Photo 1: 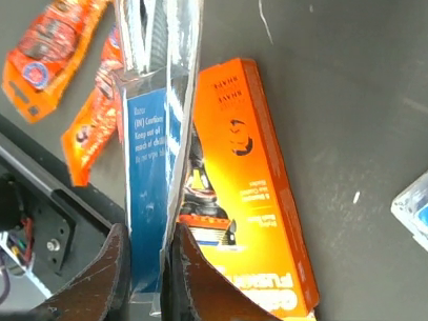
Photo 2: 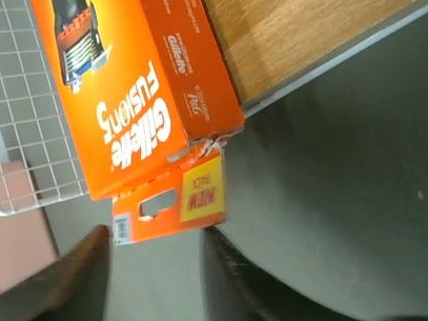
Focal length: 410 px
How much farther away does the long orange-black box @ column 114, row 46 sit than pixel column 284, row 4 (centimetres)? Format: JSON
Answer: {"estimate_cm": 3.1}
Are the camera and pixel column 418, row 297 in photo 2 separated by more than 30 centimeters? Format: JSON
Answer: {"estimate": false}
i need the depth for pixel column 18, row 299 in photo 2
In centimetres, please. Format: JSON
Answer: {"estimate_cm": 7.6}
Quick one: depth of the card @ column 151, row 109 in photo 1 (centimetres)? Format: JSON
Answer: {"estimate_cm": 11.2}
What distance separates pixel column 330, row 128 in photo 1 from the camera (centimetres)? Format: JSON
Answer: {"estimate_cm": 27.5}
